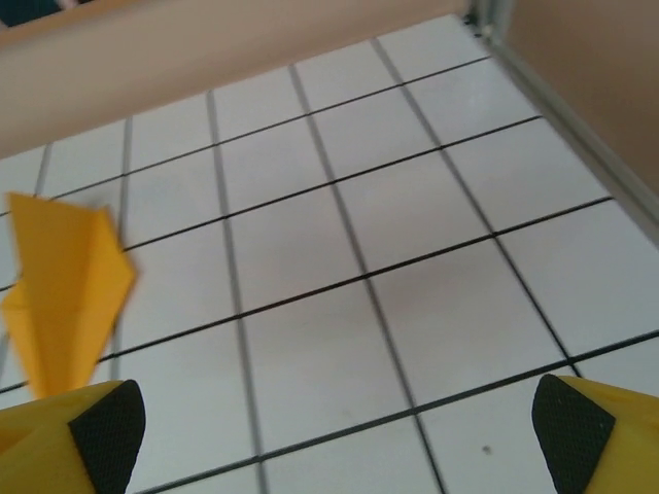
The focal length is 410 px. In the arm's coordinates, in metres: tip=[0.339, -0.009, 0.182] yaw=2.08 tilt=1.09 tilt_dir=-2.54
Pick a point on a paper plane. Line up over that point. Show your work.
Paper plane: at (65, 303)
Spot straight below the gripper: (392, 481)
Gap right in the picture ≈ -0.248 m
Gap up in the picture ≈ 0.130 m
Picture right, in the arm's axes = (cos(yaw), sin(yaw)) = (cos(2.08), sin(2.08)) = (-0.487, 0.873)
Picture up, in the arm's axes = (-sin(yaw), cos(yaw)) = (-0.873, -0.487)
Move = gap right × picture right + gap up × picture up = -0.248 × (-0.487, 0.873) + 0.130 × (-0.873, -0.487) = (0.007, -0.280) m
Target = tip + move = (0.339, -0.009) + (0.007, -0.280) = (0.346, -0.289) m
Distance to move = √(0.007² + (-0.280)²) = 0.280 m
Already lined up (within 0.02 m)? 0.280 ≥ 0.02, so no
